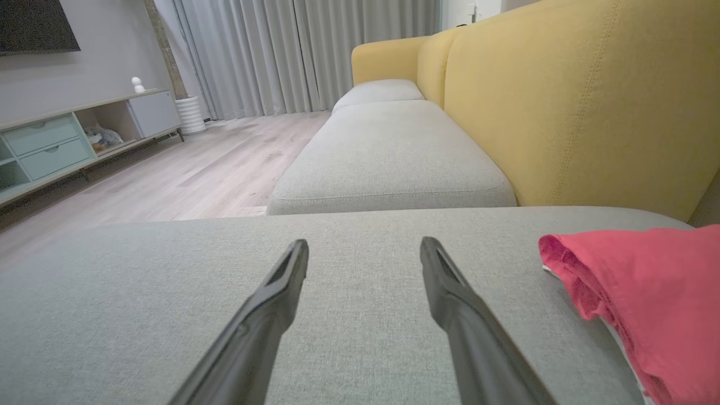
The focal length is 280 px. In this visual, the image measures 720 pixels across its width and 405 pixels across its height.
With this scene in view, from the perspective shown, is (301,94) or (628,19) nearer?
(628,19)

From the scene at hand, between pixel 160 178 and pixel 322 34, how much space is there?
7.938ft

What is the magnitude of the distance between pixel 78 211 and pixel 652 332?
225.7 cm

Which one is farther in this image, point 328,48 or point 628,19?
point 328,48

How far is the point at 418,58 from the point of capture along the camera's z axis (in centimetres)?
236.4

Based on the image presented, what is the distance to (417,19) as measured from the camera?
3006 mm

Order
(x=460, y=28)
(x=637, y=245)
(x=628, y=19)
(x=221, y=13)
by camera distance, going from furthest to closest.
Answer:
(x=221, y=13), (x=460, y=28), (x=628, y=19), (x=637, y=245)

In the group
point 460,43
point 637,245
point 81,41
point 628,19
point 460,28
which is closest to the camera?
point 637,245

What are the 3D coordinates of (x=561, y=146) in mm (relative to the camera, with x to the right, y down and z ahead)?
(357, -141, 486)

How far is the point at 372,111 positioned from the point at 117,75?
8.546ft

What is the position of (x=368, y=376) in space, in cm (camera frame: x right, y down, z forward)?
(0.6, 11.3, 20.7)

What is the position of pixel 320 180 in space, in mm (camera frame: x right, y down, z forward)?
(-90, -103, 634)

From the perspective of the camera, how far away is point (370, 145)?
2.499ft

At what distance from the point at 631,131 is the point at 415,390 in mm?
523

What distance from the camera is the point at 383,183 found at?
598 mm

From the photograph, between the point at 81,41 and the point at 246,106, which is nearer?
the point at 81,41

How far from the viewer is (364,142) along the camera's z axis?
798 millimetres

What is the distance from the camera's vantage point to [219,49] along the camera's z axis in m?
3.235

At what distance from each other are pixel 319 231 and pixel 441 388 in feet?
0.828

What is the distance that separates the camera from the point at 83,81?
2.056m

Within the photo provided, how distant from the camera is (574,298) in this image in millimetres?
223

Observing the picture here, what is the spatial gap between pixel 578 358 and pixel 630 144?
422 millimetres

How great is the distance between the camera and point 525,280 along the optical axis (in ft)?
0.904
